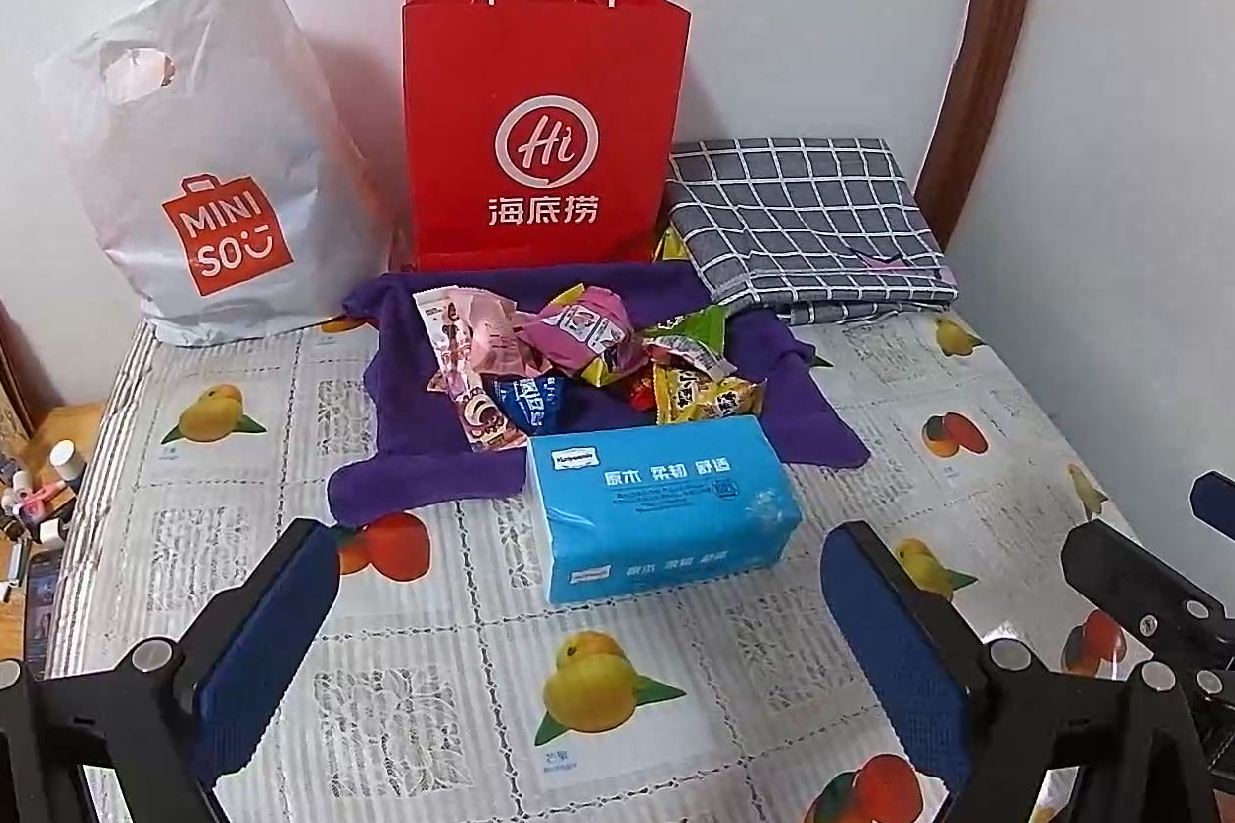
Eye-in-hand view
Question: A slot cut to match the width of the blue tissue pack is used for the grey checked cloth at column 807, row 228. Is the slot too wide or too narrow for it?
Answer: too narrow

Question: Relative to the grey checked cloth at column 807, row 228, is steering to the right a move toward or away from it?
Answer: toward

Question: Which would need a smaller patch of clear table to be put down, the blue tissue pack or the grey checked cloth at column 807, row 228?
Answer: the blue tissue pack

Question: If something struck the grey checked cloth at column 807, row 228 on its left as seen in the photo, would the grey checked cloth at column 807, row 228 move toward the middle or the edge of the frame?
Answer: the edge

